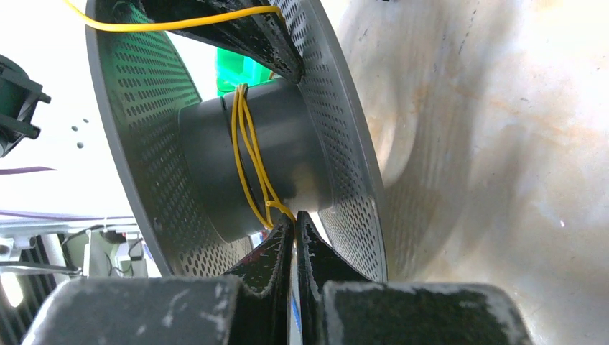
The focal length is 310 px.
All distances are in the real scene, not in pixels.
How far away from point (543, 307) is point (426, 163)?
6.7 cm

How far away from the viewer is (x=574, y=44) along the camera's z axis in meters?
0.080

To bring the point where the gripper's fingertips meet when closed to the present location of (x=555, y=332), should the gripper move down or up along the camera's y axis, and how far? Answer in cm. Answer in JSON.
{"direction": "down", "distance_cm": 2.4}

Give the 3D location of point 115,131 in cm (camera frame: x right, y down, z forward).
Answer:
(-6.0, -1.4, 9.9)

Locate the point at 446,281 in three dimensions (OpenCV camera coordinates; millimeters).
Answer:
(59, 44, 128)

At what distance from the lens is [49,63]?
618 millimetres

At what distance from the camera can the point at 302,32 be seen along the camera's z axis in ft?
0.375

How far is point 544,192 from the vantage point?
3.47 inches

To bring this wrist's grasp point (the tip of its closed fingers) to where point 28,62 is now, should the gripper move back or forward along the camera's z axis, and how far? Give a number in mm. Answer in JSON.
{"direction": "forward", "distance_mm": 461}

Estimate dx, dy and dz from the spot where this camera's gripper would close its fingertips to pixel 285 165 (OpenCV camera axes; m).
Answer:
(-0.005, -0.025, 0.002)

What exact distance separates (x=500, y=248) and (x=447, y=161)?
0.039m

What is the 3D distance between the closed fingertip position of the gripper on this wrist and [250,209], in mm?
26

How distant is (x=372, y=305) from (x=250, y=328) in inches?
0.64

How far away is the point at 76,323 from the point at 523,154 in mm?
112

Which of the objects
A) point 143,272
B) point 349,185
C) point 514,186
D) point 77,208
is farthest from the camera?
point 143,272

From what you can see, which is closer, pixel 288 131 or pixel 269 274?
pixel 269 274

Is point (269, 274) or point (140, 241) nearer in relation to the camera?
point (269, 274)

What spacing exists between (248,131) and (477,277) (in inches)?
4.44

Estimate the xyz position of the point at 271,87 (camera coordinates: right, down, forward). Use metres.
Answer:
(-0.016, -0.043, 0.154)

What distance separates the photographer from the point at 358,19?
197mm

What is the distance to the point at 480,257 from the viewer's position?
0.364 ft

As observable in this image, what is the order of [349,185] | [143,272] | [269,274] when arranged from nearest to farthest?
[269,274]
[349,185]
[143,272]

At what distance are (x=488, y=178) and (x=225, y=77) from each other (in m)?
0.411

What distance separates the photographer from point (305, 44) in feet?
0.384

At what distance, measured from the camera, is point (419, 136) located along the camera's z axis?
0.142 meters

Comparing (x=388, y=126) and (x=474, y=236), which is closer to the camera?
(x=474, y=236)

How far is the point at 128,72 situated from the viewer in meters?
0.117
